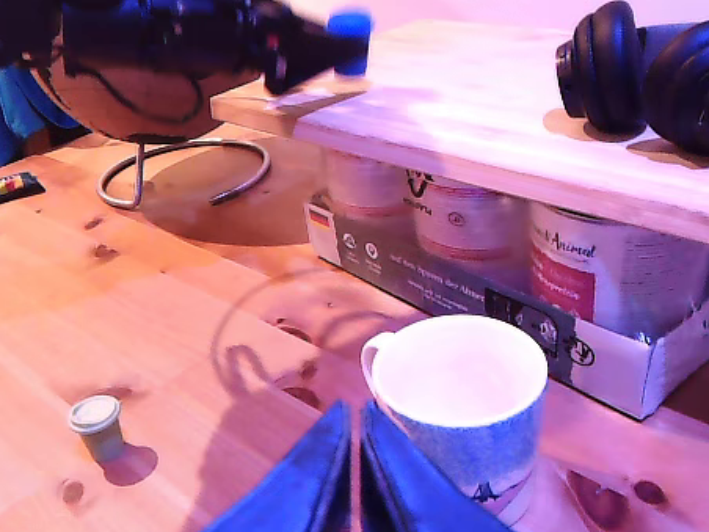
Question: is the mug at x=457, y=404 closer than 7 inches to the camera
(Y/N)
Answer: N

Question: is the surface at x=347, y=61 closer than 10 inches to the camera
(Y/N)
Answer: N

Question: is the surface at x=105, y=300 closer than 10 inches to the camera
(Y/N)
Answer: N

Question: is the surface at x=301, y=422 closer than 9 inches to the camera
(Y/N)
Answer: N

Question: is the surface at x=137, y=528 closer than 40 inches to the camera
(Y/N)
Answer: Y

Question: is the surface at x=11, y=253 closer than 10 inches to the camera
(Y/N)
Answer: N

